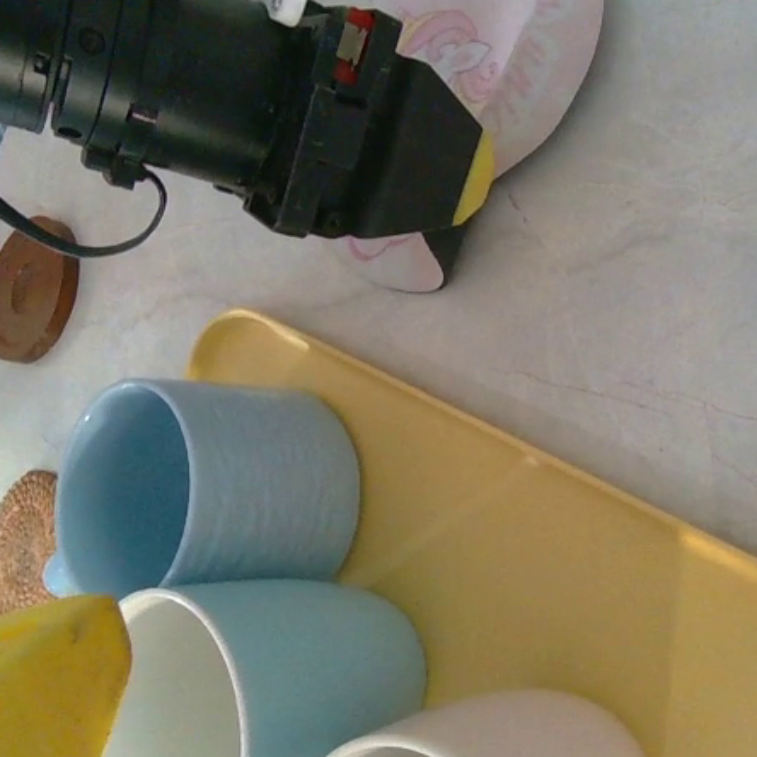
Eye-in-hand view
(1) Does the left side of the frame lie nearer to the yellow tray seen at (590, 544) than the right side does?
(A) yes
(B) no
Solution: (B) no
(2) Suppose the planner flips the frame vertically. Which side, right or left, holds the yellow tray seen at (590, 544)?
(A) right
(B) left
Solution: (A) right
